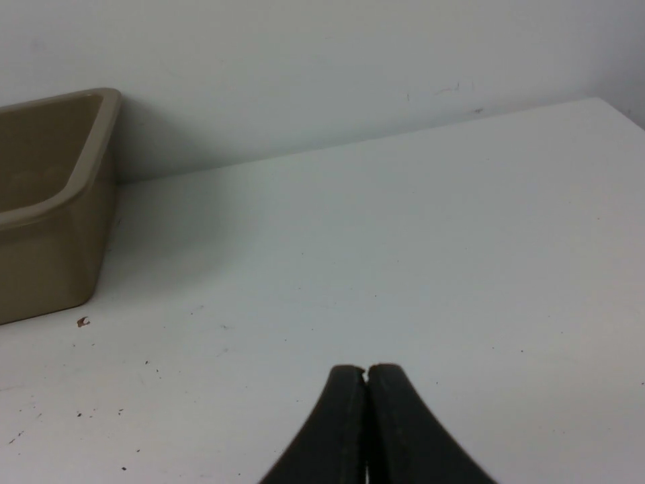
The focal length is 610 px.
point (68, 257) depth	404 mm.
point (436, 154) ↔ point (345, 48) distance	125 mm.
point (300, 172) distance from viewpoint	557 mm.
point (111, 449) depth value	324 mm.
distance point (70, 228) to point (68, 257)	24 mm.
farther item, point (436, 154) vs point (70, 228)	Point (436, 154).
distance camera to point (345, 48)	547 mm.
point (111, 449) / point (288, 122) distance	351 mm.
